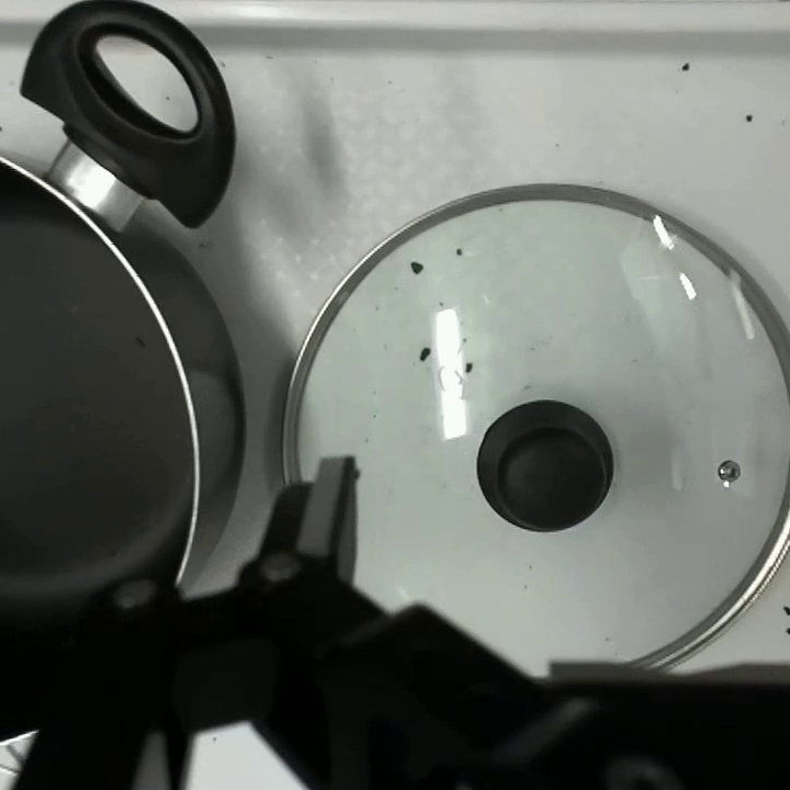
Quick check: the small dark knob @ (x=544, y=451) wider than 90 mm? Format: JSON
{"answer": false}

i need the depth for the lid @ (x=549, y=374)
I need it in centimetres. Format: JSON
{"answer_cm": 38.0}

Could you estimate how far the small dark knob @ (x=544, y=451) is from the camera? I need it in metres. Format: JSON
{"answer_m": 0.329}

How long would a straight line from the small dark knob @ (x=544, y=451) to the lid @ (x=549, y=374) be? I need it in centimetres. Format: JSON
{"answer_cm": 6.2}

